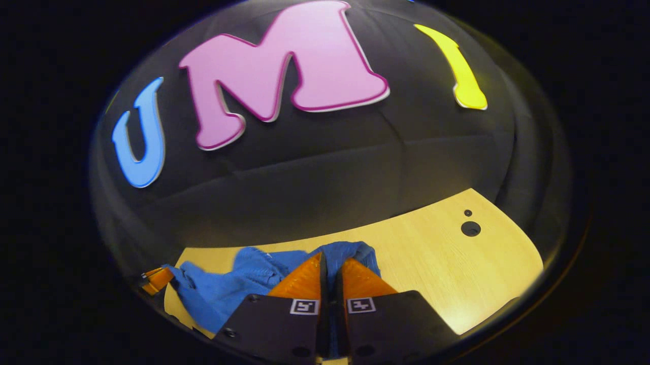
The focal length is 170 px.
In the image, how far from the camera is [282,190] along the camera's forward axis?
1.178 feet

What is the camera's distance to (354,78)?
235mm

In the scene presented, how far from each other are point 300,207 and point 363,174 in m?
0.172

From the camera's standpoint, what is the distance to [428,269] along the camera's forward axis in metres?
0.237

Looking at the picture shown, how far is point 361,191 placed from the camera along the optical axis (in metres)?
0.377

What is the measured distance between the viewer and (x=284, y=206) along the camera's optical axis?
383 millimetres

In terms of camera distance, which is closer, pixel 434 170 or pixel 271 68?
pixel 271 68

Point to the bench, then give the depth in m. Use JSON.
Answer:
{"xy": [431, 253], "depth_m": 0.269}

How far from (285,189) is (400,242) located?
11.87 inches

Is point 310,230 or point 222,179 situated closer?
point 222,179

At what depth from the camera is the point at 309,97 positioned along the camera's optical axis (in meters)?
0.252

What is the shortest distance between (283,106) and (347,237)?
0.377 m

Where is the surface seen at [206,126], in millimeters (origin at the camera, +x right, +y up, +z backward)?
(-255, 145, -255)

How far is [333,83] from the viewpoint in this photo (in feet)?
0.788

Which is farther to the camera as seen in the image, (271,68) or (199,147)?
(199,147)

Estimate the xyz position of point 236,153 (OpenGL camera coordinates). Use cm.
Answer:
(-19.1, 7.9, -30.2)

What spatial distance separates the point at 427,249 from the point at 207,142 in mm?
553

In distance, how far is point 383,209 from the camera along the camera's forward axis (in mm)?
414
